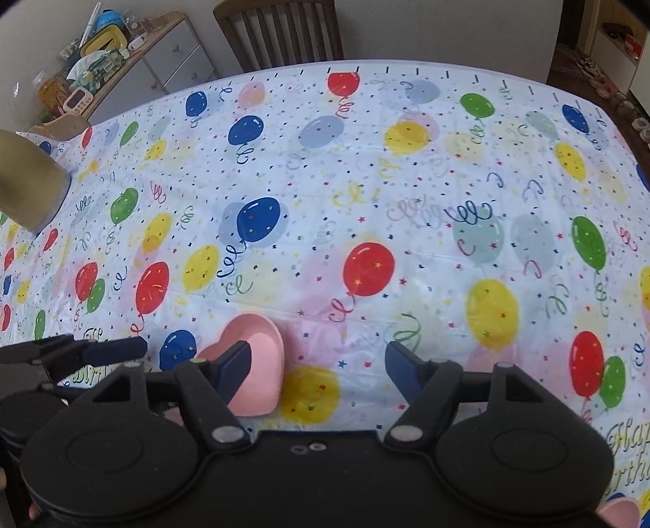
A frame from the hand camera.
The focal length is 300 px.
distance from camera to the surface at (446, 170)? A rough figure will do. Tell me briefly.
It's 235 mm away.
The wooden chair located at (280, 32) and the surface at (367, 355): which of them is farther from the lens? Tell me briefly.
It would be the wooden chair located at (280, 32).
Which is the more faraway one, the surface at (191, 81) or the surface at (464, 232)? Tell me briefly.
I'd go with the surface at (191, 81).
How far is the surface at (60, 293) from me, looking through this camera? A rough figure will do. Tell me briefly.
I'd estimate 288 mm.
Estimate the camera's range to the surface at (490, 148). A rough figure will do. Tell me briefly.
About 234 mm.
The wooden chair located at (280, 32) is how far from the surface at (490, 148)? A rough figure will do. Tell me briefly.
approx 915 mm
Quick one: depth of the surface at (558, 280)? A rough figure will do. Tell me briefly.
About 178 mm.
